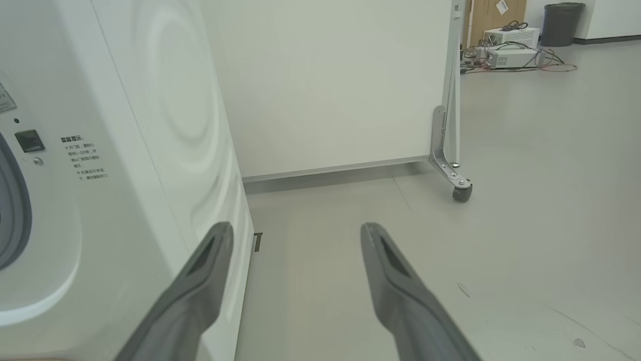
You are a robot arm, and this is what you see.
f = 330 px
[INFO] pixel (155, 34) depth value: 41.3 cm
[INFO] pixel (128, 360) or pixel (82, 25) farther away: pixel (82, 25)
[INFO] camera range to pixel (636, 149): 122.3 cm
